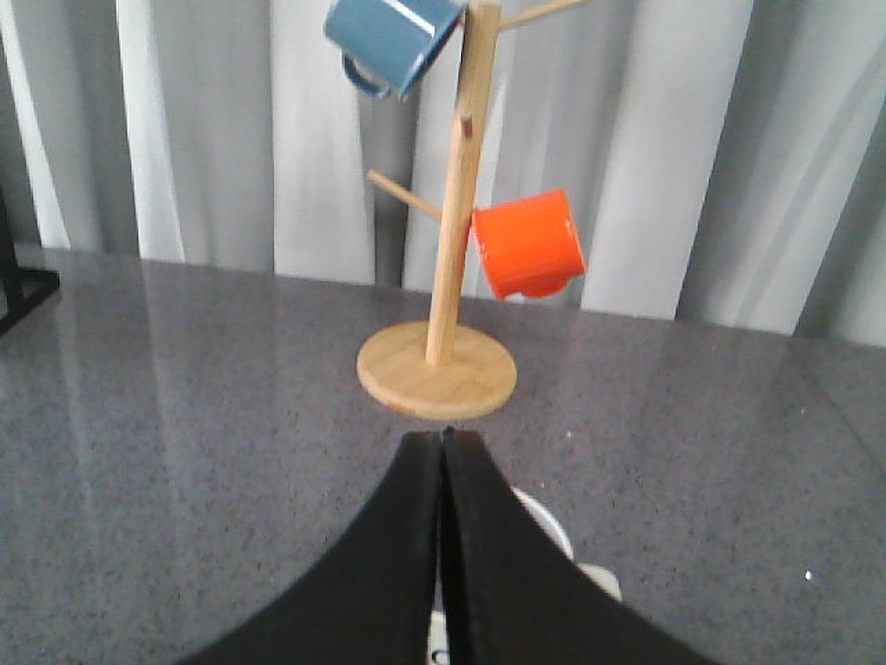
To put a marker next to the orange mug on the side farthest from the cup, should it go on the right or left of the orange mug in the photo?
(A) right (B) left
Answer: (A) right
Suppose the image is rotated so its right edge becomes the top edge. Would the cup be below or above the orange mug?
(A) above (B) below
Answer: (B) below
